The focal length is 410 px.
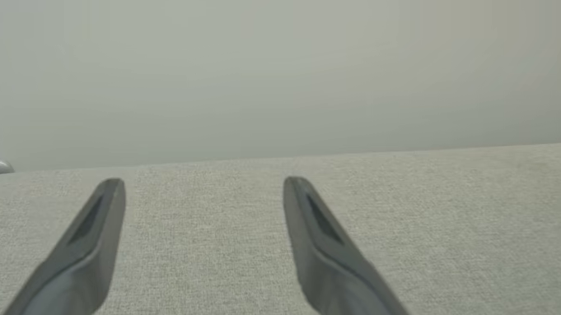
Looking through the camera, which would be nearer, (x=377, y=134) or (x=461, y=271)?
(x=461, y=271)

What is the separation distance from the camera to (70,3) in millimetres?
511

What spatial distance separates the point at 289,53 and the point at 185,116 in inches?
7.25

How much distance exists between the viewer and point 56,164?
634 mm

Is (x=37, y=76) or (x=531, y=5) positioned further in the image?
(x=531, y=5)

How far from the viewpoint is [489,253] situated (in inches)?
12.47

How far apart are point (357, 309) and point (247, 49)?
554 millimetres

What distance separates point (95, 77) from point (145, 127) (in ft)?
0.363

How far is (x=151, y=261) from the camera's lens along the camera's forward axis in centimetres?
27.5

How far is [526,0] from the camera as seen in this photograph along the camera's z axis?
2.054ft

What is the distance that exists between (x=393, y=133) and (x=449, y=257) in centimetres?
41.3

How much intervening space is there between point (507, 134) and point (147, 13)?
0.601m

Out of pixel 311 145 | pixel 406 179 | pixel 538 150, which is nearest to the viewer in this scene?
pixel 406 179

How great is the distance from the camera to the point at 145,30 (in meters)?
0.550

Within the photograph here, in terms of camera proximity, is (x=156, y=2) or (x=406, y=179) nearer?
(x=406, y=179)

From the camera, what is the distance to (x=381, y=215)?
13.73 inches

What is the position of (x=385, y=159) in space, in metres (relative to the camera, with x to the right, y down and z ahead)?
(0.108, 0.001, 0.459)

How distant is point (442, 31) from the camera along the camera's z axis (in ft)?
2.060

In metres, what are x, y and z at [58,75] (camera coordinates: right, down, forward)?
(-0.335, -0.129, 0.558)

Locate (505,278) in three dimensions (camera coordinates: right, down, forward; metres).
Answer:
(0.144, 0.079, 0.296)

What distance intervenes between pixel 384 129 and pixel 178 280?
1.671 ft

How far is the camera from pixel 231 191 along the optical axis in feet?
1.201

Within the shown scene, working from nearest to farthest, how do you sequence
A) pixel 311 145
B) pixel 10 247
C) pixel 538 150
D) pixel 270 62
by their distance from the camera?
1. pixel 10 247
2. pixel 538 150
3. pixel 270 62
4. pixel 311 145
